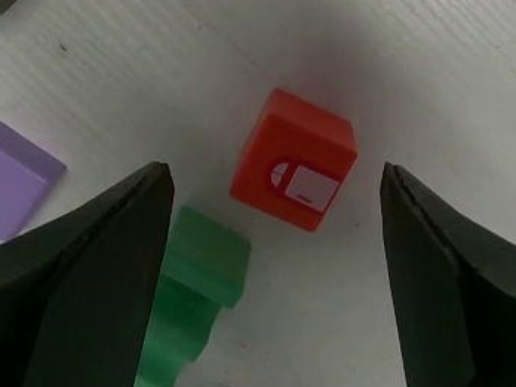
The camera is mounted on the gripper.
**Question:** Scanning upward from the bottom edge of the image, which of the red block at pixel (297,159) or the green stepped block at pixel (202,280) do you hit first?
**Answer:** the green stepped block

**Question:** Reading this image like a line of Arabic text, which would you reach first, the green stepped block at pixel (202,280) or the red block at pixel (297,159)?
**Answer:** the red block

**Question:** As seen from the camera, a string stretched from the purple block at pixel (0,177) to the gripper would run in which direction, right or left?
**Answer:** right

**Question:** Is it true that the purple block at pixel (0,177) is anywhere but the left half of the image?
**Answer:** no

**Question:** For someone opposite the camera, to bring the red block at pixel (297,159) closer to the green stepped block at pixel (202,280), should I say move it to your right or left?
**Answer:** right

